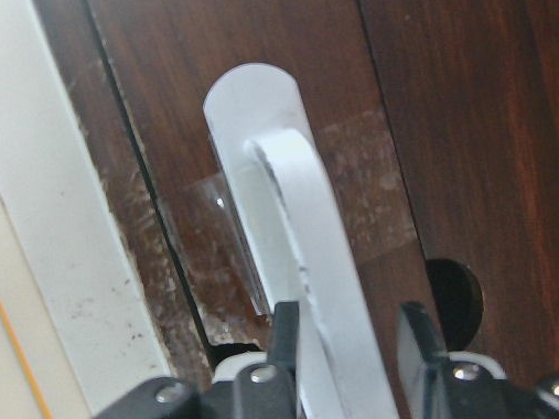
Q: i need the depth for the surface at (118, 142)
Measure in centimeters. A rough figure will do. Digits only.
A: 15
Q: From the camera, how far is the surface at (508, 369) in centimeters? A rough figure will do. Digits only.
A: 19
Q: How much distance separates the camera from the surface at (540, 57) in centimeters? A rough figure will do. Digits only.
A: 18
Q: How far do you reckon the surface at (196, 106) is from the surface at (400, 161) in centimeters? A rough figure will do. Digits only.
A: 7
Q: Guess how far the surface at (141, 84) is from the lens. Measure in centimeters. A rough figure will do. Digits only.
A: 15
